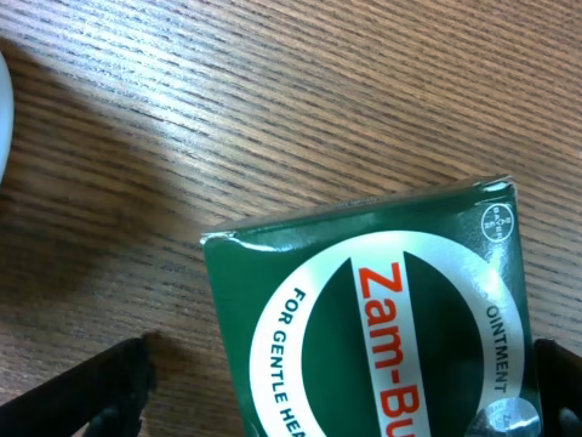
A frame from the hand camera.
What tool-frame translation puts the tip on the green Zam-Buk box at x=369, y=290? right: 0.6cm, then up: 2.7cm, then back: 1.0cm
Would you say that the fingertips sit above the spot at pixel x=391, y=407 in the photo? yes
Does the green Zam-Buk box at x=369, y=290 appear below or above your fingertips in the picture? above
